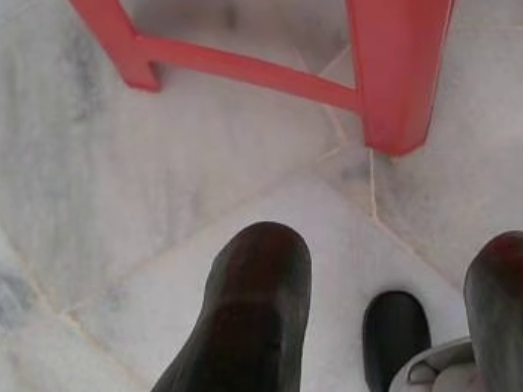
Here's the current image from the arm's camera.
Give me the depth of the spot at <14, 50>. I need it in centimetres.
72.0cm
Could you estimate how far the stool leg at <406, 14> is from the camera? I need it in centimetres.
34.2cm
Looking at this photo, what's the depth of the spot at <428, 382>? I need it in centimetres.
31.1cm
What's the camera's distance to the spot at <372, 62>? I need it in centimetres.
41.3cm
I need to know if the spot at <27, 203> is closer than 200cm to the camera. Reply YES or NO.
YES
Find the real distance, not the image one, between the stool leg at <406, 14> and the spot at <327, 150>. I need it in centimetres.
31.8cm
